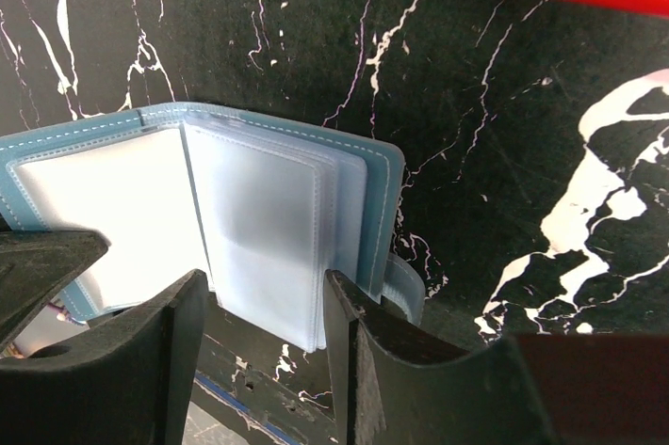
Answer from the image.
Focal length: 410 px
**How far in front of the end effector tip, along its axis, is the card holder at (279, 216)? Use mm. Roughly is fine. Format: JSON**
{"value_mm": 16}

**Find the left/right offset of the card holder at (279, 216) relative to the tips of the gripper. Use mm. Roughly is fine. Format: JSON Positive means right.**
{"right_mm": 7}

